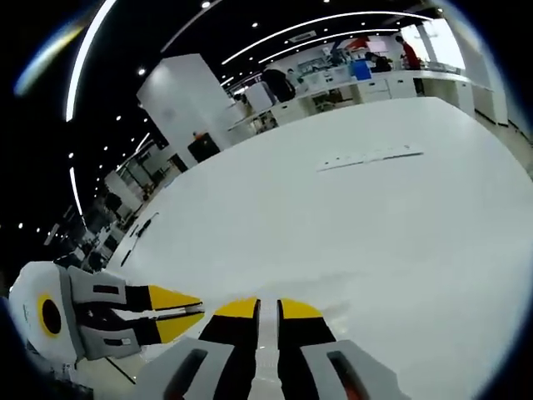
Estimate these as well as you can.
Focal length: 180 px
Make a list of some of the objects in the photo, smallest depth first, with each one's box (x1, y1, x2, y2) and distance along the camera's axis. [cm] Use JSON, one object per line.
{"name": "white cabinet", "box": [357, 79, 391, 102], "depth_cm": 137.6}
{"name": "white cabinet", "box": [271, 100, 309, 126], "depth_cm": 194.6}

